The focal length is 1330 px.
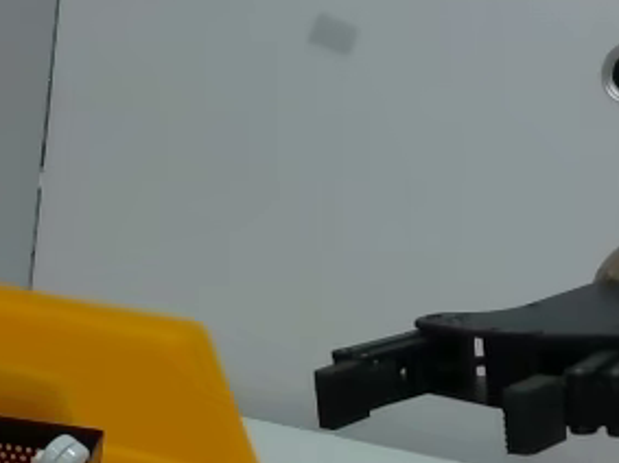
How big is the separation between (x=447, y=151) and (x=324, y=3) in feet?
0.424

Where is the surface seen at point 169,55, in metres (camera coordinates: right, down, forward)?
(-0.098, -0.124, 0.935)

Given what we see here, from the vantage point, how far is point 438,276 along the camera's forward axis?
90.6 cm

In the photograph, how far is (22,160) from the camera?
3.044ft

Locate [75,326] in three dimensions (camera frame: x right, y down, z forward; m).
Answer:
(-0.101, 0.041, 0.569)

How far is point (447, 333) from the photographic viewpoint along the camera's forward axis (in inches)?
19.34

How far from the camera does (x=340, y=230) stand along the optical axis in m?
0.918

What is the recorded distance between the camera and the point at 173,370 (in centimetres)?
55.9

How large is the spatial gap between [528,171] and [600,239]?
0.205ft

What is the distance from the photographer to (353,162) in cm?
91.3

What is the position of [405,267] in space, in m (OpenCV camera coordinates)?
(0.064, 0.025, 0.910)

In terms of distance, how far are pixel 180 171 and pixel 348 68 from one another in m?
0.137

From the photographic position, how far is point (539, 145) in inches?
34.94

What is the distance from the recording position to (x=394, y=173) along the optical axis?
90.7 centimetres

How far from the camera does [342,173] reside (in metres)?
0.915

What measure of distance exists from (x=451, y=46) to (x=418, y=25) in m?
0.026

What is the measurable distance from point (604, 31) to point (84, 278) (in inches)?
15.32

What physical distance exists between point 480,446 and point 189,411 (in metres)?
0.390
